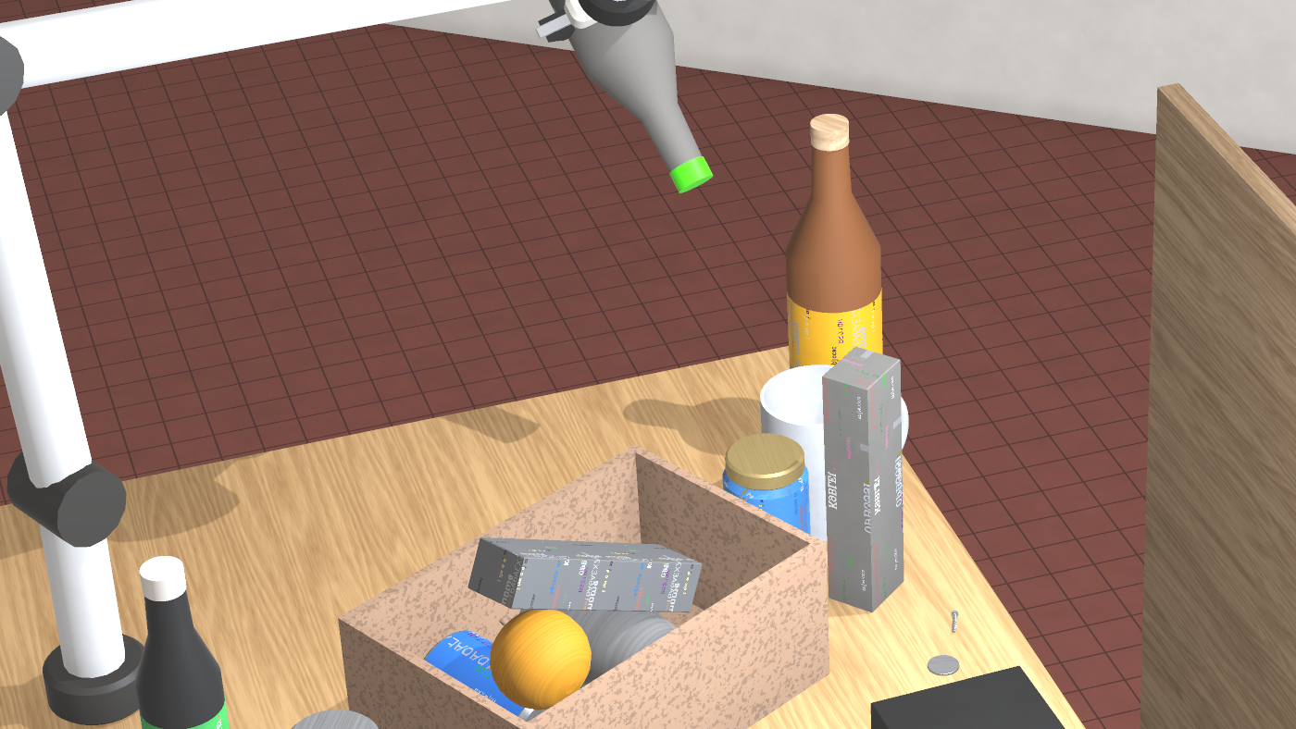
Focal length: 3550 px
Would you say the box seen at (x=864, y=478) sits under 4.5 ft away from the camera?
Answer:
no
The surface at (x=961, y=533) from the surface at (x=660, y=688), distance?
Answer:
They're about 5.5 ft apart.
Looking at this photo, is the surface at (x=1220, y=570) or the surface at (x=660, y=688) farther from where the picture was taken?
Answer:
I'd go with the surface at (x=1220, y=570).
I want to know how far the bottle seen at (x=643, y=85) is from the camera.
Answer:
About 9.1 ft.
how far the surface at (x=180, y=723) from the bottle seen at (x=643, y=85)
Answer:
Around 2.1 ft.
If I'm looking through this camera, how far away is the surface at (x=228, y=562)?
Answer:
The surface at (x=228, y=562) sits about 9.3 ft away.
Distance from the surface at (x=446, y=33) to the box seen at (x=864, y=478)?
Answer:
Just about 9.1 ft.
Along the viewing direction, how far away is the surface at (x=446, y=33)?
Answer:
I'd say 17.5 ft.
